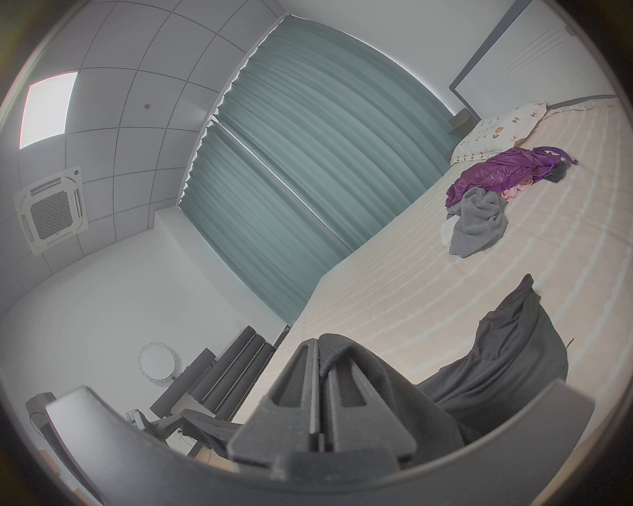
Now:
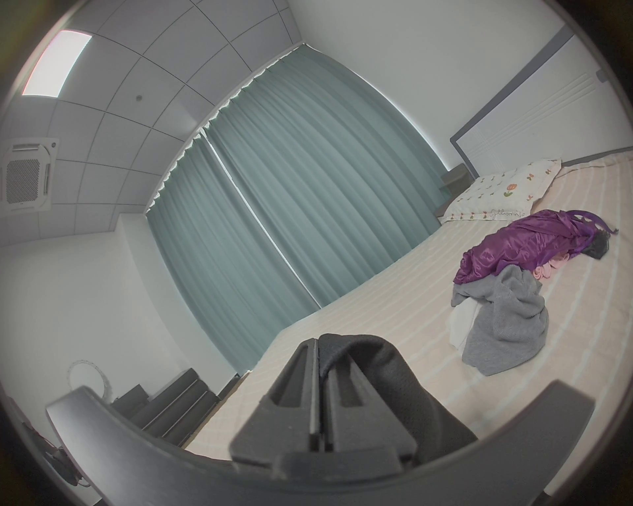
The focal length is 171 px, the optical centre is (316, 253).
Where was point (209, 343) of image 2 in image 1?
[260, 302]
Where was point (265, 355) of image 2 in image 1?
[313, 294]
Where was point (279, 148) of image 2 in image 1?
[292, 118]
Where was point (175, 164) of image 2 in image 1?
[196, 153]
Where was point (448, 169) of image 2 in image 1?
[454, 114]
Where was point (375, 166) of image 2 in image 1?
[384, 120]
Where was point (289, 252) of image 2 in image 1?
[319, 209]
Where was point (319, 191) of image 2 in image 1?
[336, 150]
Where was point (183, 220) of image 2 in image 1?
[217, 201]
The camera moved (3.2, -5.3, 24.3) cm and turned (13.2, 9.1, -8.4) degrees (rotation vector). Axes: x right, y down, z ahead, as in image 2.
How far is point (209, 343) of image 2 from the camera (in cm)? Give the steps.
Match in image 1: (260, 302)
Lens distortion: too large to triangulate
Depth ≈ 189.8 cm
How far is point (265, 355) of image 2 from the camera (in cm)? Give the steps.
Match in image 1: (313, 294)
Lens distortion: too large to triangulate
Depth ≈ 101.2 cm
